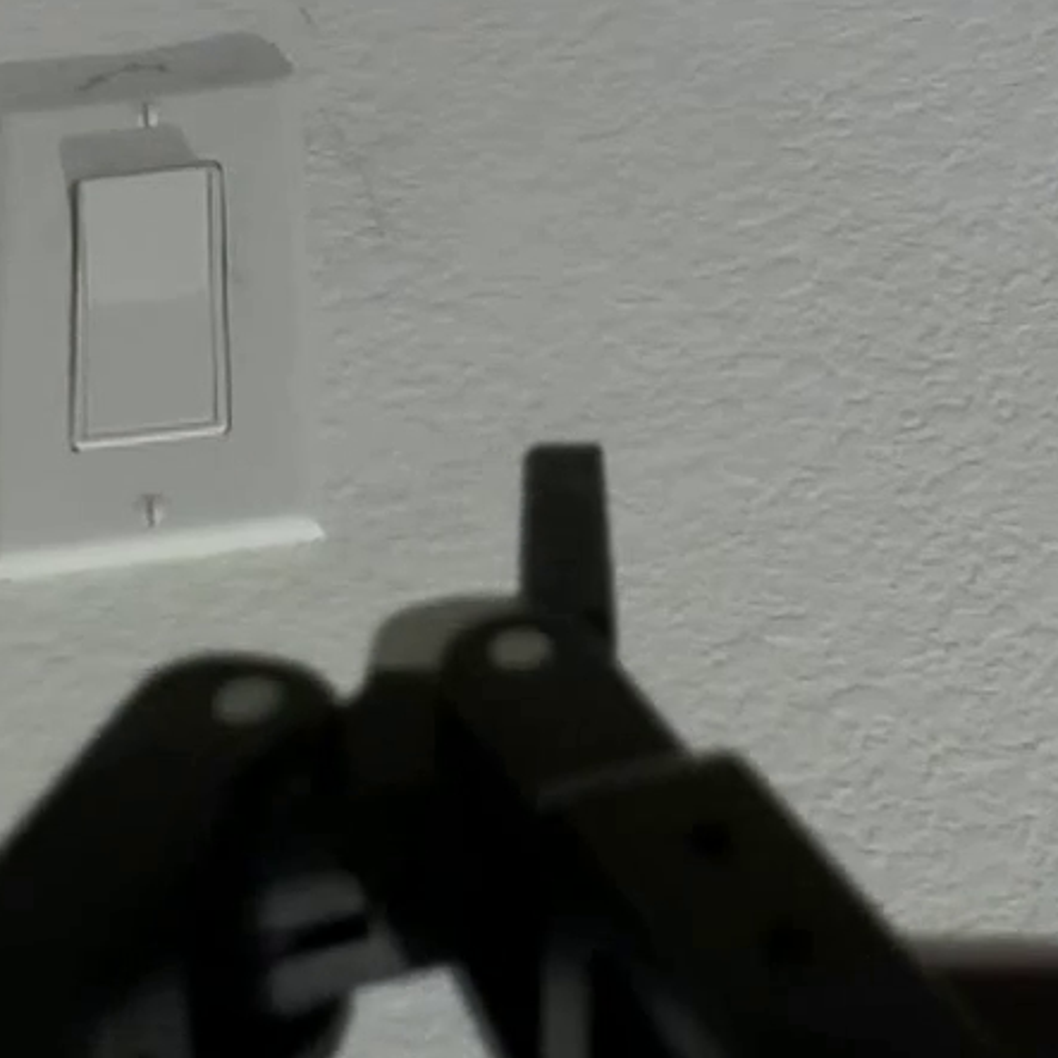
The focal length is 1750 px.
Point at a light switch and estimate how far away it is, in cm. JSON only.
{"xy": [151, 347], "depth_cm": 37.2}
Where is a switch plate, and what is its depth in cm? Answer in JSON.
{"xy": [142, 149], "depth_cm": 39.4}
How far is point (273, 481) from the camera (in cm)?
35.7
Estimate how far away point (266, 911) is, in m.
0.108
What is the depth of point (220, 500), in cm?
35.5
